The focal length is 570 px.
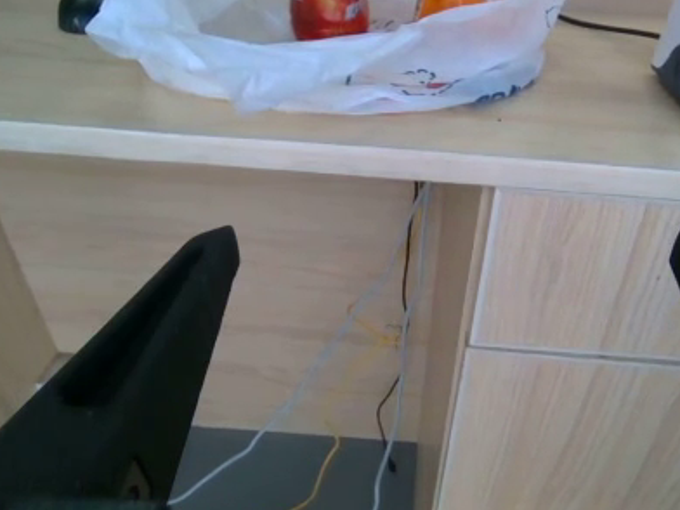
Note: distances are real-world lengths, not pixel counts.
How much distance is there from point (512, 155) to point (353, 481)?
101.7 cm

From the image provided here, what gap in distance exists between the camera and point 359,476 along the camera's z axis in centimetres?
119.3

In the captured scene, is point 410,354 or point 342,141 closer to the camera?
point 342,141

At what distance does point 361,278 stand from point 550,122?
0.65m

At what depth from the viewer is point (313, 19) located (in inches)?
18.27

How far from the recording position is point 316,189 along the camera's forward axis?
35.78 inches

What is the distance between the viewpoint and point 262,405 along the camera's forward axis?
1257 mm

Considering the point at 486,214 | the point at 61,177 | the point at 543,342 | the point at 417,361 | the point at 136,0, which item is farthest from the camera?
the point at 417,361

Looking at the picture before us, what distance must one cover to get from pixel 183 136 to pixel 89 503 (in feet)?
0.97

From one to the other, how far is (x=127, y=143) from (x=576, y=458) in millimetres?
418

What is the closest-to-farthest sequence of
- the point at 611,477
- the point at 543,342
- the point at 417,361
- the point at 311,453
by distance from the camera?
1. the point at 543,342
2. the point at 611,477
3. the point at 417,361
4. the point at 311,453

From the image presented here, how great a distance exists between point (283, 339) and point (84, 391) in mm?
1042

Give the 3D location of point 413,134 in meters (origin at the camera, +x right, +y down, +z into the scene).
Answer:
(0.045, -0.071, 0.341)

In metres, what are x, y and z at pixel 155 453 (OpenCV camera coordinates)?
(-0.028, 0.031, 0.093)

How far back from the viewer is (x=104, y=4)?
318 millimetres

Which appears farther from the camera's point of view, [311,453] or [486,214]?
[311,453]

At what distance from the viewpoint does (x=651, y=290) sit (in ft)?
1.17

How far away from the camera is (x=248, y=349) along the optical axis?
1157mm

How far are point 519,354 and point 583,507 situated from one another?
0.699 ft

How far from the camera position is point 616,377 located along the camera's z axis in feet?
1.33

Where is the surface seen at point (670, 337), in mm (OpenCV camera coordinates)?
(234, 59, 376)

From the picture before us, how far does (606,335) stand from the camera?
0.38 metres

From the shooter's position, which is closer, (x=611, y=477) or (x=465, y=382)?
(x=465, y=382)
